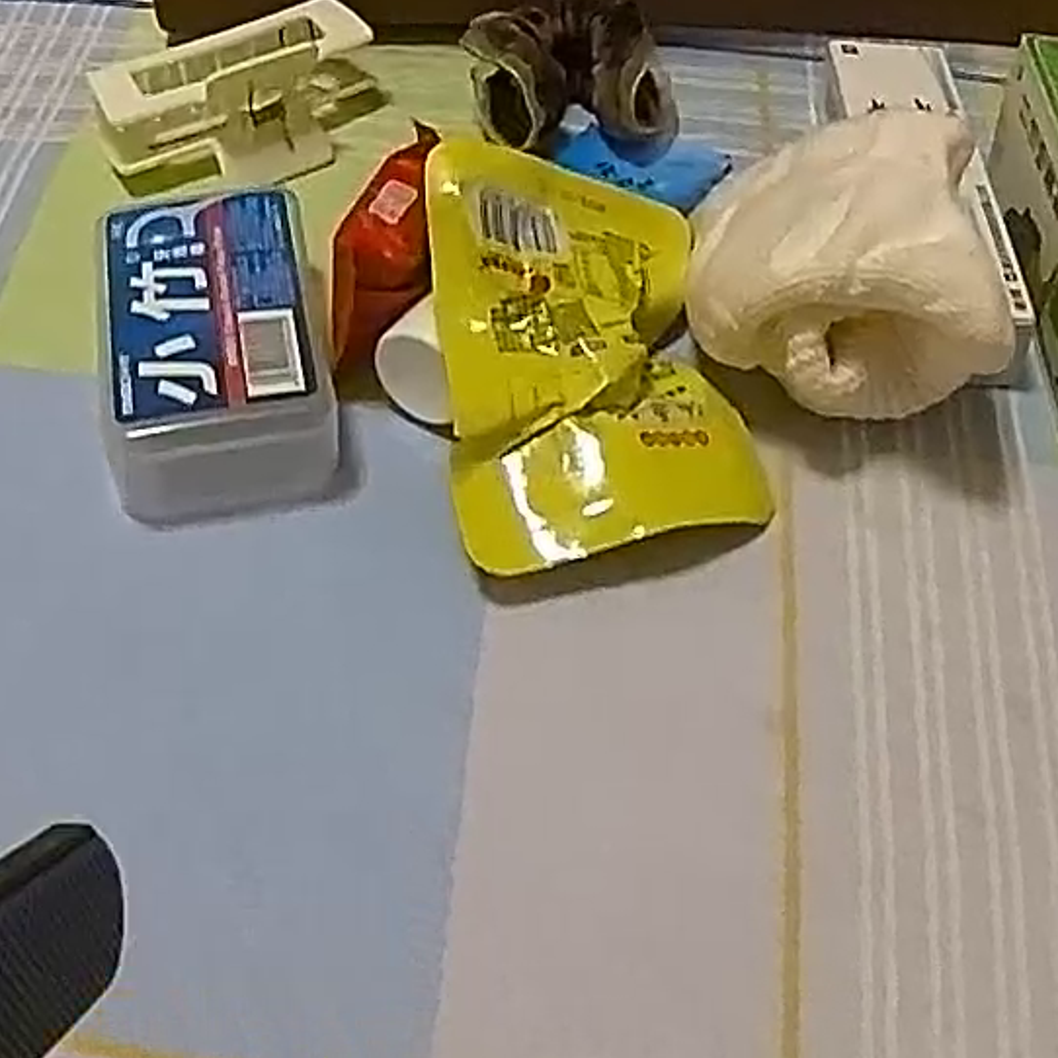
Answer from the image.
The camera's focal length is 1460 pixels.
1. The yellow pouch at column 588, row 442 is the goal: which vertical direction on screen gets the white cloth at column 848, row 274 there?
down
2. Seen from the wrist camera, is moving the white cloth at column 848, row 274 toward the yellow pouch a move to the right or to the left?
left
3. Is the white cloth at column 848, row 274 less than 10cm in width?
Yes.
